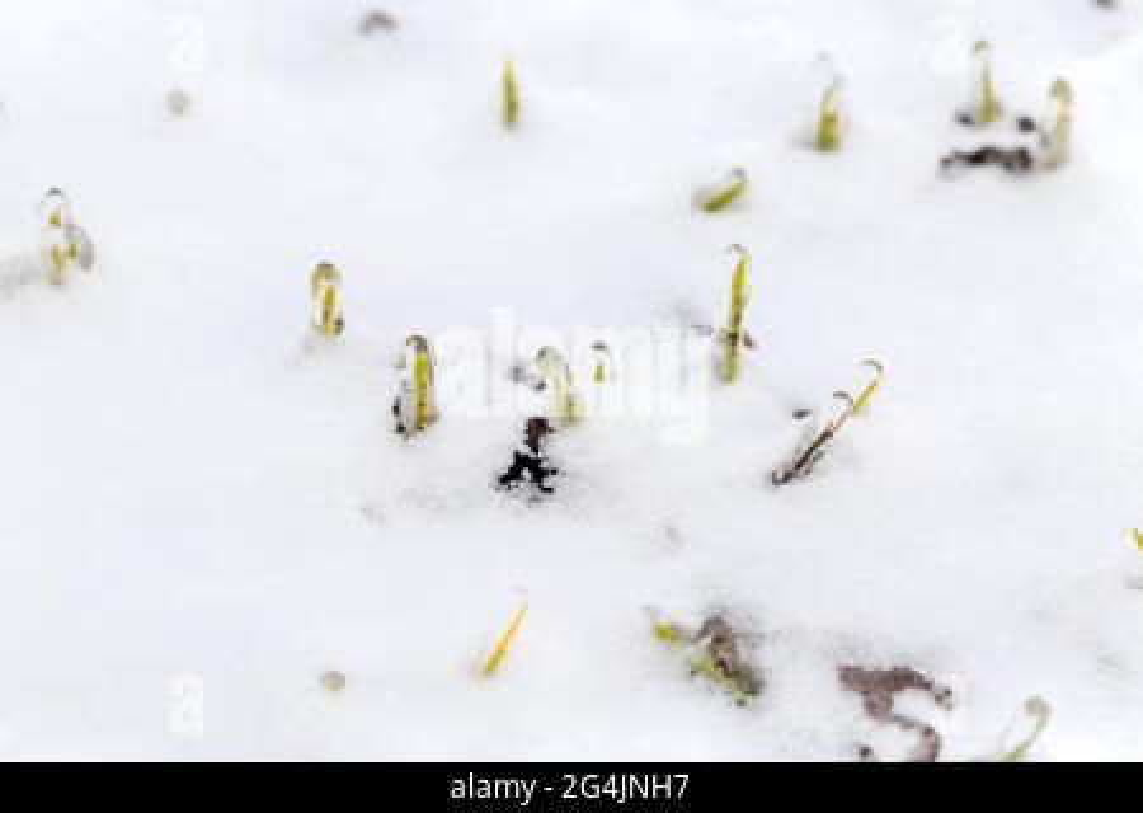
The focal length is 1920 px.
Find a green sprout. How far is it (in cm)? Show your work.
Pixel: (735, 313)
Edges: (730, 382), (742, 247)
Apparent size = √((742 − 730)² + (382 − 247)²) = 136 px
Physical size ≈ 3.2 cm
Distance = focal length × physical size / apparent size = 1920 × 3.2 / 136 = 45.2 cm
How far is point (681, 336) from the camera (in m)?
0.481
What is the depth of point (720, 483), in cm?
45.3
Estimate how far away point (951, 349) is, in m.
0.480
